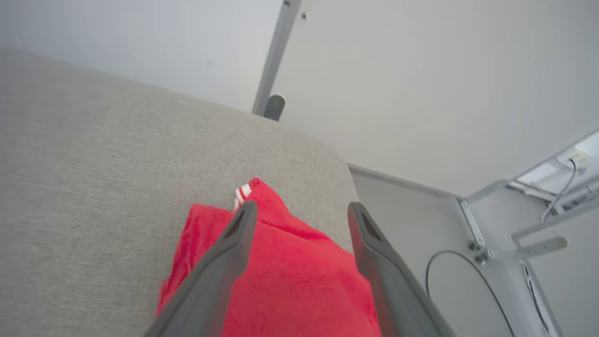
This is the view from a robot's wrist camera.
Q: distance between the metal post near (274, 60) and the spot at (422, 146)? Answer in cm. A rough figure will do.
51 cm
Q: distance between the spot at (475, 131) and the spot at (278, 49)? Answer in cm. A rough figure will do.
60 cm
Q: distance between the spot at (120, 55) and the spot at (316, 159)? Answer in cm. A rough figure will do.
42 cm
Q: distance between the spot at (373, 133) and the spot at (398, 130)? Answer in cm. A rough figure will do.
7 cm
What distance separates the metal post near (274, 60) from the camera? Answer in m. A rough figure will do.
0.44 m
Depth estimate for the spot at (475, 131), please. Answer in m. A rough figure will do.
0.66 m
